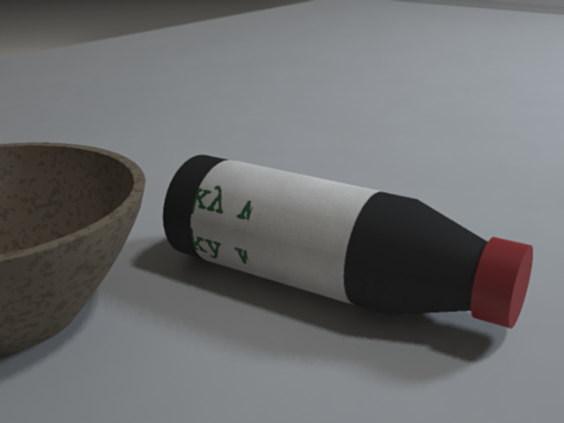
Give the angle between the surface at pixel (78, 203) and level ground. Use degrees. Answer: 59 degrees
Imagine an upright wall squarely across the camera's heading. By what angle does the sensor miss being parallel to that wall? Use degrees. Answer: 24 degrees
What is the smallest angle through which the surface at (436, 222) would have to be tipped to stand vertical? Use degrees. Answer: 70 degrees
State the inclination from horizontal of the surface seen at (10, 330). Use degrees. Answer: 55 degrees
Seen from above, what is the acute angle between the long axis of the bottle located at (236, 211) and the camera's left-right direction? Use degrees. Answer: 31 degrees
